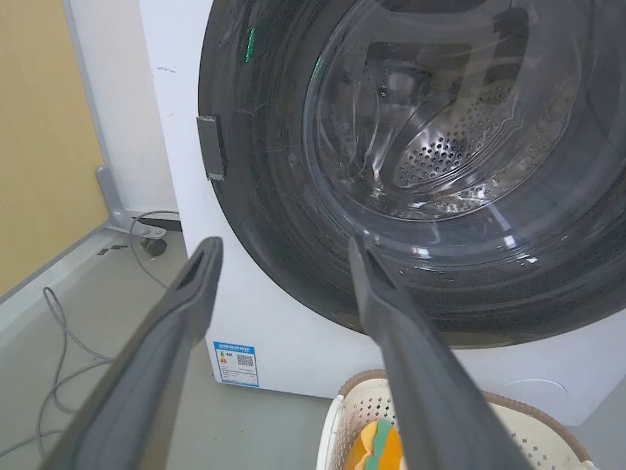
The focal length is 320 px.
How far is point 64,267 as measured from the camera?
0.842 m

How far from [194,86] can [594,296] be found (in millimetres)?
457

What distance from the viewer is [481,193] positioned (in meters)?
0.380

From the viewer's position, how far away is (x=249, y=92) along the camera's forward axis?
28.1 centimetres

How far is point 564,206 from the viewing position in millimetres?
343

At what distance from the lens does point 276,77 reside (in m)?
0.286

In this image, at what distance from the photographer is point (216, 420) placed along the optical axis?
0.543 m

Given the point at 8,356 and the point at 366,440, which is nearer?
the point at 366,440

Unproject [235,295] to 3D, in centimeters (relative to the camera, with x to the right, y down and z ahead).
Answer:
(-10.8, 8.5, 44.2)

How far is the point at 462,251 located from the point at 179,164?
343mm

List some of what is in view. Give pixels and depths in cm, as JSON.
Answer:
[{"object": "washing machine door", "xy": [465, 164], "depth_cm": 36.8}, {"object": "white washing machine", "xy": [178, 131], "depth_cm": 32.6}]

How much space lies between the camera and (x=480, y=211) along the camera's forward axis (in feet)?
1.273

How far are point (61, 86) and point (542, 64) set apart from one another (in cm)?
98.3

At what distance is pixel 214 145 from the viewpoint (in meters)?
0.295

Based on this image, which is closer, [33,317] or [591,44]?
[591,44]

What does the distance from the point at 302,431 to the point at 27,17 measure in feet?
3.352

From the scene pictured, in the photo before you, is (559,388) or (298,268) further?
(559,388)

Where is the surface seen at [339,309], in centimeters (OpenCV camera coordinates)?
(3.1, 8.9, 38.8)
